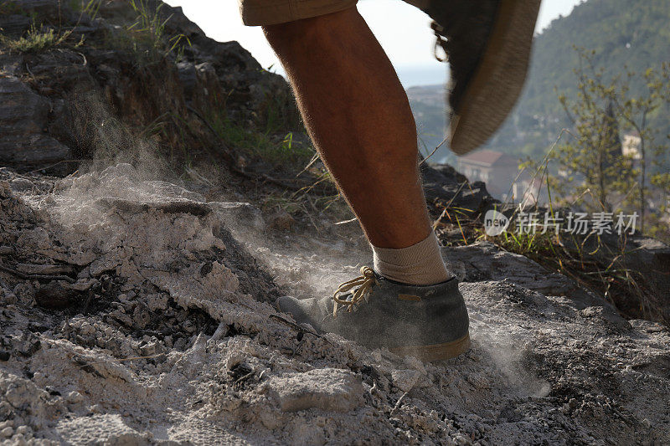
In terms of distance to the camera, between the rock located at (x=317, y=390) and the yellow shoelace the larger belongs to the yellow shoelace.
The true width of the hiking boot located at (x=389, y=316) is 9.6 cm.
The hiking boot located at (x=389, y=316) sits 107.5 cm from the camera.
